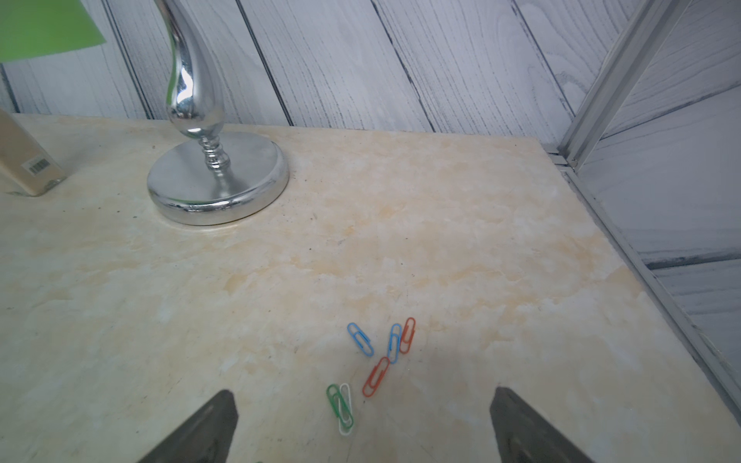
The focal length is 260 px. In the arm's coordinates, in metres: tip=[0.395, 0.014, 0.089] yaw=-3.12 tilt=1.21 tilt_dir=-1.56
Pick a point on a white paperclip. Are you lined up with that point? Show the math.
White paperclip: at (345, 433)
Spot straight below the gripper: (364, 436)
Error right in the picture ≈ -0.011 m
Error up in the picture ≈ 0.002 m
Picture right, in the arm's axes = (cos(yaw), sin(yaw)) = (cos(-3.12), sin(-3.12)) = (-1.000, -0.022)
Picture up, in the arm's axes = (-sin(yaw), cos(yaw)) = (0.022, -1.000)
Move = error right × picture right + error up × picture up = -0.011 × (-1.000, -0.022) + 0.002 × (0.022, -1.000) = (0.011, -0.002) m
Goal = tip + move = (0.395, 0.014) + (0.011, -0.002) = (0.406, 0.012) m
Length of the move = √(0.011² + (-0.002)²) = 0.011 m
Lined up (within 0.02 m)? 0.011 < 0.02, so yes
